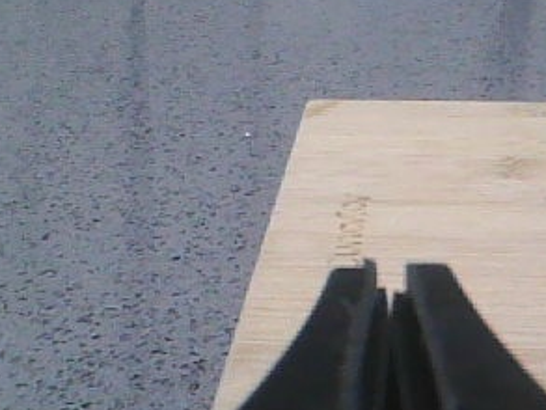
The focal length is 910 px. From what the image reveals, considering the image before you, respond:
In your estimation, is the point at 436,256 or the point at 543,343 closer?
the point at 543,343

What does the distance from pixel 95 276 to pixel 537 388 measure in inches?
9.11

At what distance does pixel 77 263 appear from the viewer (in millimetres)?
313

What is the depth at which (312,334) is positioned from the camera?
0.103 metres

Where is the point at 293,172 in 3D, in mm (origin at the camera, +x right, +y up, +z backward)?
(7, 12, -327)

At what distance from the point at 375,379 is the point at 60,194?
27.1 centimetres

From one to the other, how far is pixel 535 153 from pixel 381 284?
4.02 inches

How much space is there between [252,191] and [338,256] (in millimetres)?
83

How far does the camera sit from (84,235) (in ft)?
1.079

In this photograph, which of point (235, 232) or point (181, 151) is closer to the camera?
point (235, 232)

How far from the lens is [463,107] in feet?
1.217

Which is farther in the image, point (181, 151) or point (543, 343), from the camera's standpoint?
point (181, 151)

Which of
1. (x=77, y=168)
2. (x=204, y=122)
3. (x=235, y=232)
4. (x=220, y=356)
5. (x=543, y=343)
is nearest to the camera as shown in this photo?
(x=543, y=343)

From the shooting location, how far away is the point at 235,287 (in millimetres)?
292

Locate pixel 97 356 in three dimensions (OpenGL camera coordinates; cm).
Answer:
(-4.7, -4.1, -26.7)

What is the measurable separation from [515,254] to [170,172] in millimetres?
154

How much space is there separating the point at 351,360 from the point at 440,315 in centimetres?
1.6

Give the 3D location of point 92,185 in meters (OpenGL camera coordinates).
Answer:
(-0.068, 0.008, -0.362)

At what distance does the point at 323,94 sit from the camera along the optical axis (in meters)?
0.438

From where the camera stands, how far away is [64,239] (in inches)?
12.88

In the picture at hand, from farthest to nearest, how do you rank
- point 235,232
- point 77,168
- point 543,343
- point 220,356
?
1. point 77,168
2. point 235,232
3. point 220,356
4. point 543,343

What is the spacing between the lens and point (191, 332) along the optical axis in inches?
10.75

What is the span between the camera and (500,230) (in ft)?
0.922
